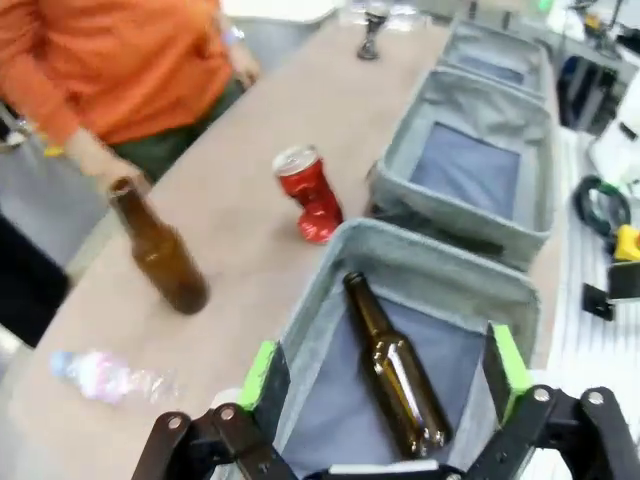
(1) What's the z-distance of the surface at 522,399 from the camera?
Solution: 3 inches
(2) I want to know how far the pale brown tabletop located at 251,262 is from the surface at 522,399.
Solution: 15 inches
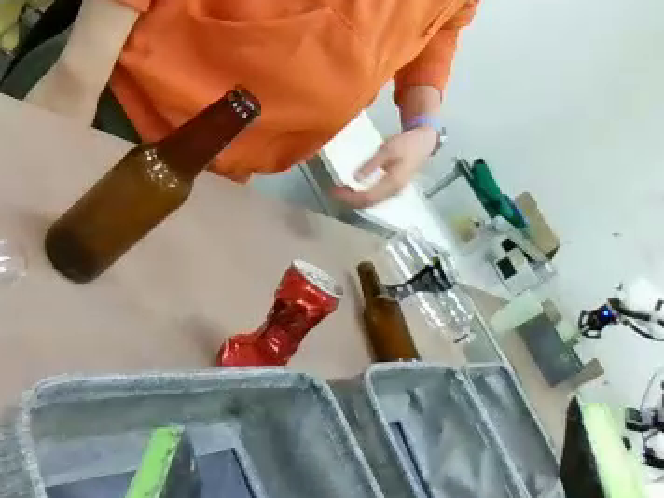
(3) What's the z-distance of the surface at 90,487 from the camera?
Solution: 14 inches
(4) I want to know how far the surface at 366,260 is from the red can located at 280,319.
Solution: 23 inches
